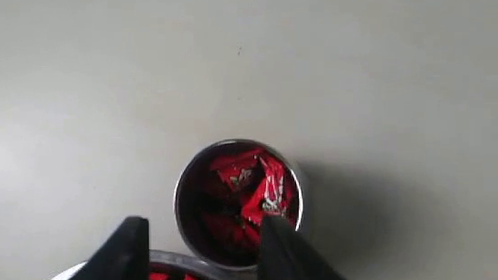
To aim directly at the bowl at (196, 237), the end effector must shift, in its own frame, down.
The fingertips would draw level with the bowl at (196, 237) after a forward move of 3.9 in.
